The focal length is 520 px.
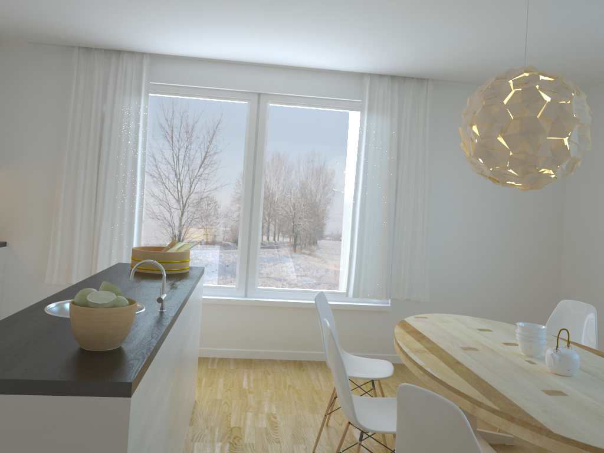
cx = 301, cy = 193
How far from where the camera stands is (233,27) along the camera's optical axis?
3815 mm

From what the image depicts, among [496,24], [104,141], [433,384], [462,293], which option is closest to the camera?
[433,384]

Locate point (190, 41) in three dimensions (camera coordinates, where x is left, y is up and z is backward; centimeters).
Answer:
(91, 123, -423)

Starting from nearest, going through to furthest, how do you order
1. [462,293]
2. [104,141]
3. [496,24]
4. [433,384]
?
[433,384] → [496,24] → [104,141] → [462,293]

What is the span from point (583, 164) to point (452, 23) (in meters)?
2.35

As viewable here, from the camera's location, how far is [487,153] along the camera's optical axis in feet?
8.41

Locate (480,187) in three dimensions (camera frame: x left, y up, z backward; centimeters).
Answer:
(-173, 6, -506)

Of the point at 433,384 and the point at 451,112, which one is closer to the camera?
the point at 433,384

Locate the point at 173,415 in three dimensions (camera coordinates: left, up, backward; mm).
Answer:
(588, -1012, -2380)

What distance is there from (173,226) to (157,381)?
3.12m

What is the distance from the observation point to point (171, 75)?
476 centimetres

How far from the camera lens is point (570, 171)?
8.36ft

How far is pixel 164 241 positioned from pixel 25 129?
61.6 inches

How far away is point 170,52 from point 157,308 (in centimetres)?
293

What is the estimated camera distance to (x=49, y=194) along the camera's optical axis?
4636 millimetres

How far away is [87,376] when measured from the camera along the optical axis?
1.39m

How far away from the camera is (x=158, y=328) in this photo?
6.37 ft

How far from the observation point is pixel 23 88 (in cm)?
462

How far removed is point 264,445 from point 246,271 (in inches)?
78.5

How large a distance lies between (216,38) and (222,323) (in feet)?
8.21

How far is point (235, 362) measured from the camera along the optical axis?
4656 millimetres

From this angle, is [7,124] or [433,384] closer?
[433,384]

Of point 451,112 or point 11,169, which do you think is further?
point 451,112
